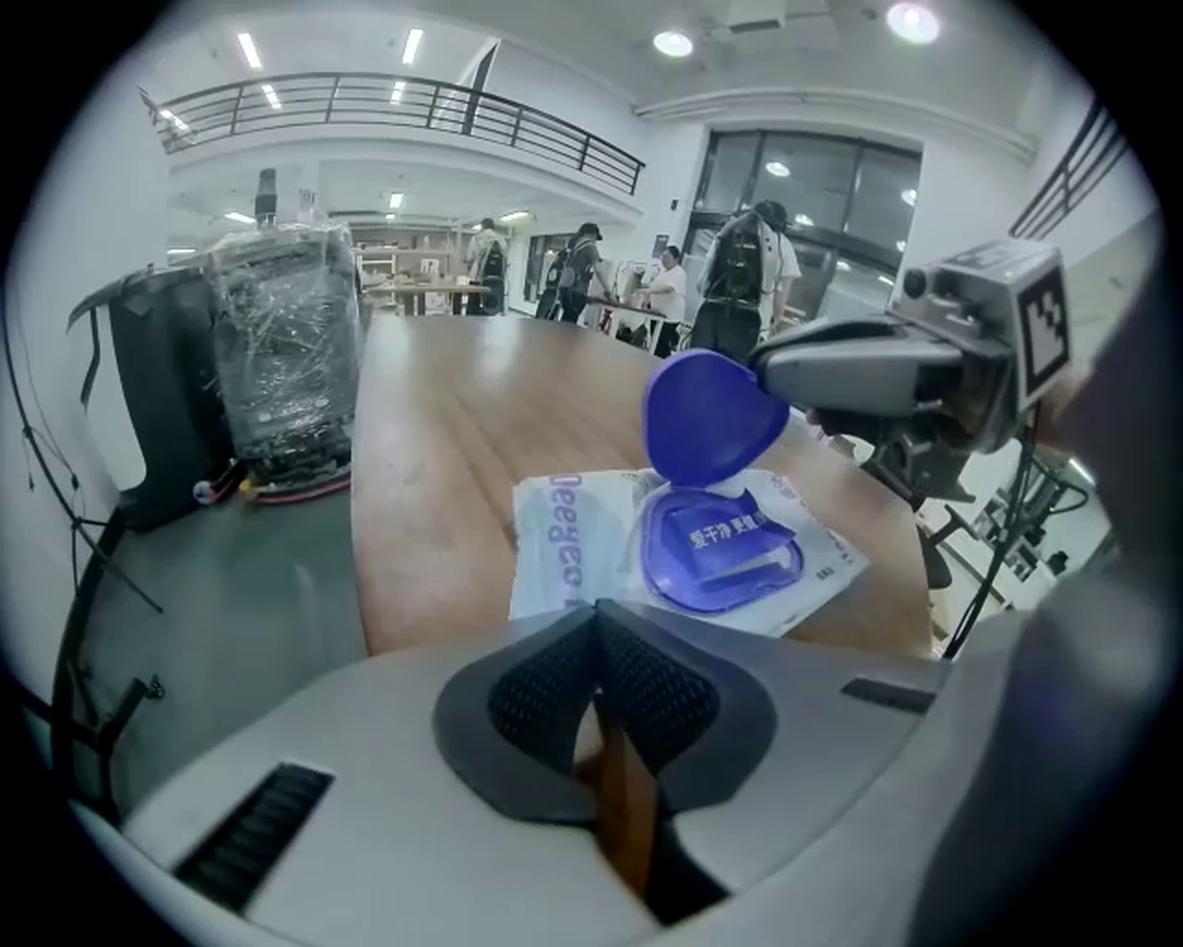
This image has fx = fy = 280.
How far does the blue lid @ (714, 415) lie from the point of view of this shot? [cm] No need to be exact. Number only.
14
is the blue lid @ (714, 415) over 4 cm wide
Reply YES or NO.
YES.
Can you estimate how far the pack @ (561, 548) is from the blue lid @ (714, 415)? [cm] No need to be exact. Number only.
10
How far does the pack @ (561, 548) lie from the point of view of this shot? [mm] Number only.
123
